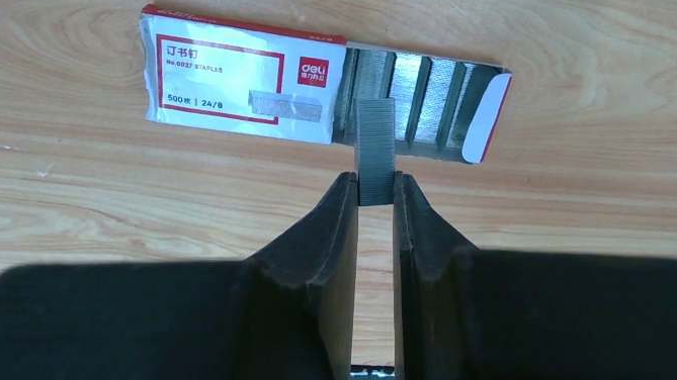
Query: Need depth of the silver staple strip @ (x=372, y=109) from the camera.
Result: That's 14.3 cm.
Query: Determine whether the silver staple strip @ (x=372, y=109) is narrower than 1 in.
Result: yes
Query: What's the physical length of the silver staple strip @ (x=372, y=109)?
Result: Probably 3.4 cm.
